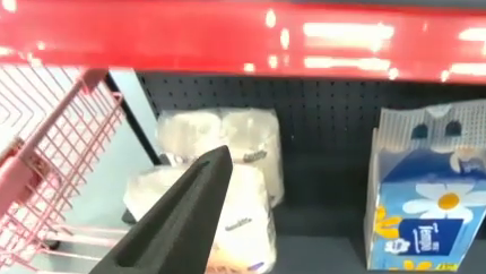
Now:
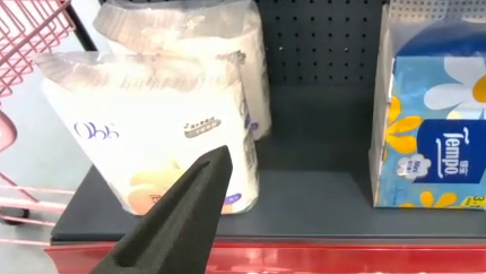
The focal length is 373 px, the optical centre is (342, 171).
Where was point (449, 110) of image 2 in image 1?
[421, 213]
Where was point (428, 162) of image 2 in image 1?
[408, 243]
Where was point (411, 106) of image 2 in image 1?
[393, 212]
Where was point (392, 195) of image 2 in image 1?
[382, 262]
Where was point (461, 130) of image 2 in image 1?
[431, 224]
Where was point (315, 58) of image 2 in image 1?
[320, 134]
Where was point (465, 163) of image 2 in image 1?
[436, 244]
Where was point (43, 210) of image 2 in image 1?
[76, 239]
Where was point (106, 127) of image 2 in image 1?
hidden
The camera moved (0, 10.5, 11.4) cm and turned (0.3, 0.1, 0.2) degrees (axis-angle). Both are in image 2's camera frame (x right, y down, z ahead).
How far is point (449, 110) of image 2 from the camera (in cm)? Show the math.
In image 1: (421, 213)
Lens distortion: small
Corrected for the turn = (421, 213) rotated by (-0.3, -0.1, -0.2) degrees = (421, 215)
Parallax in y = 215 - 110 = 105 px
Pixels from centre = 215 - 171 = 44 px
Depth = (focal length × move down - pixels from centre × move ahead) / parallax = (373 × 10.5 - 44 × 11.4) / 105 = (3916.5 - 501.6) / 105 = 3414.9 / 105 = 32.5 cm
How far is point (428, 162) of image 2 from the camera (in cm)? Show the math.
In image 1: (408, 243)
Lens distortion: small
Corrected for the turn = (408, 243) rotated by (-0.3, -0.1, -0.2) degrees = (408, 245)
Parallax in y = 245 - 162 = 83 px
Pixels from centre = 245 - 171 = 74 px
Depth = (focal length × move down - pixels from centre × move ahead) / parallax = (373 × 10.5 - 74 × 11.4) / 83 = (3916.5 - 843.6) / 83 = 3072.9 / 83 = 37.0 cm
